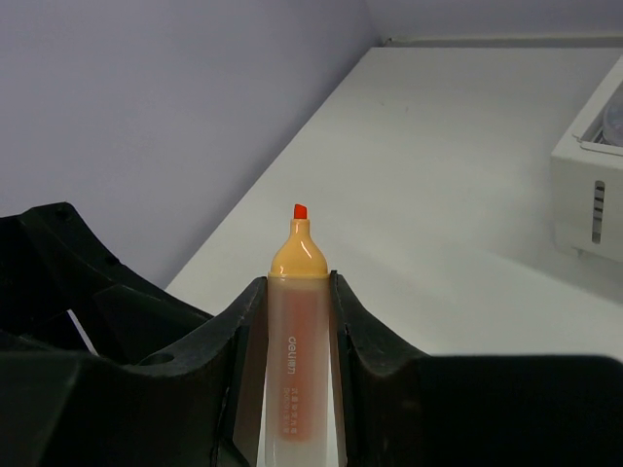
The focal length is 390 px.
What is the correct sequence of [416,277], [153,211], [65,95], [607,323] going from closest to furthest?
[607,323] < [416,277] < [65,95] < [153,211]

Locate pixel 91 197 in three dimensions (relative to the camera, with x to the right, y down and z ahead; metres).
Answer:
(-0.313, -0.056, 0.540)

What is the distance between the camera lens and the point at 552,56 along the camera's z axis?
48.9 centimetres

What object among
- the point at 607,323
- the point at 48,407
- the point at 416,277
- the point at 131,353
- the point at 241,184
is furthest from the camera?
the point at 241,184

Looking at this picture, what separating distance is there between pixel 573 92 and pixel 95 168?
0.614 meters

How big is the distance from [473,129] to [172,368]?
50.3 cm

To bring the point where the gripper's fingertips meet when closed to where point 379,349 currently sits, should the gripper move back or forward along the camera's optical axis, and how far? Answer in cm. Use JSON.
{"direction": "back", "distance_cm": 7.0}

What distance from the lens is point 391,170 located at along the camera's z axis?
1.702ft

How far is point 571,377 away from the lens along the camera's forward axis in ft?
0.107

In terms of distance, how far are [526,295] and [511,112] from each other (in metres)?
0.247

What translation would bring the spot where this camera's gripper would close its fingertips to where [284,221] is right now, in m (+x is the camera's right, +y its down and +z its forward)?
(-0.037, -0.042, 0.422)

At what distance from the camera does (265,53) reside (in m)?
0.618

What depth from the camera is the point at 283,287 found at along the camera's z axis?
0.459ft

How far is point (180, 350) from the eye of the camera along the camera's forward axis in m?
0.080

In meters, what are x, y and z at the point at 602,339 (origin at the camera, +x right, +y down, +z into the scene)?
(0.227, 0.081, 0.299)

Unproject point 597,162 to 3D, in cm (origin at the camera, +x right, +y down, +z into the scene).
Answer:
(18.3, -4.7, 24.5)

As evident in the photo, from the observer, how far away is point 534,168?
41.1cm

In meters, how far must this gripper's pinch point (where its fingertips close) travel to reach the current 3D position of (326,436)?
0.059

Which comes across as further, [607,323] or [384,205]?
[384,205]

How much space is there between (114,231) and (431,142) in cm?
47.7

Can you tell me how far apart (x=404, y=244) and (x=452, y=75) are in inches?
11.63

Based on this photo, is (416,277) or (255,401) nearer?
(255,401)

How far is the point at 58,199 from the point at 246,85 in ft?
1.062

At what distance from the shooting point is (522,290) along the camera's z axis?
34.8cm

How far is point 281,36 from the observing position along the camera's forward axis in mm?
624

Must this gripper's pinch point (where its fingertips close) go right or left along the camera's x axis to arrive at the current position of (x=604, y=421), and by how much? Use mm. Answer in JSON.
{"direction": "right", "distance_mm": 28}

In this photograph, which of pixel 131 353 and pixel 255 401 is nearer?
pixel 255 401
